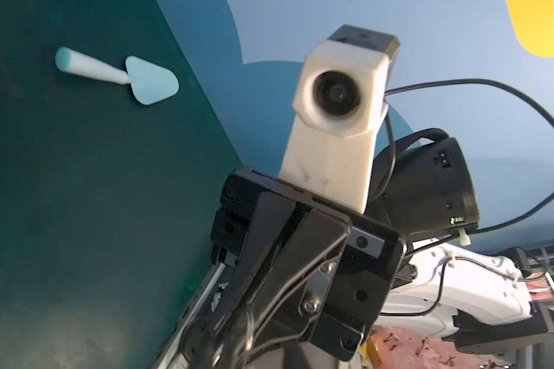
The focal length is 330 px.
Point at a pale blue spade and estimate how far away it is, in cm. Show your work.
Position in the image: (152, 82)
Opposite edges: (59, 48), (174, 94)
Apparent size = sqrt((174 - 59)^2 + (94 - 48)^2) = 124 px
Real size: about 17.9 cm
Depth = focal length * real size / apparent size = 330 * 17.9 / 124 = 47.6 cm
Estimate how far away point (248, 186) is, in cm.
19.0
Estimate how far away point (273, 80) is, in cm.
64.9
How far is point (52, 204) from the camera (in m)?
0.351
